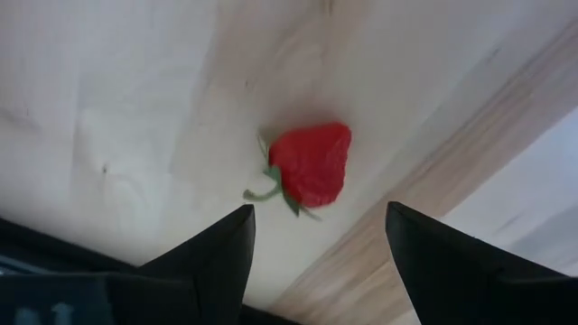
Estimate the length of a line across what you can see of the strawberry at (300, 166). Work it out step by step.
True span ≈ 3.1 cm
Edges: (289, 204), (313, 126)
Span in pixels = sqrt((313 - 289)^2 + (204 - 126)^2) = 82 px
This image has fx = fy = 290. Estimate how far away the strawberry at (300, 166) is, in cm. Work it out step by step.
Depth = focal length * true span / span in pixels = 290 * 3.1 / 82 = 11.0 cm
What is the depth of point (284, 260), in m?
0.175
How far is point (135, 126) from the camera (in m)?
0.129
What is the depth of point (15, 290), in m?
0.036
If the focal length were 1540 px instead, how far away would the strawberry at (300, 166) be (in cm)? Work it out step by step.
Depth = focal length * true span / span in pixels = 1540 * 3.1 / 82 = 58.2 cm
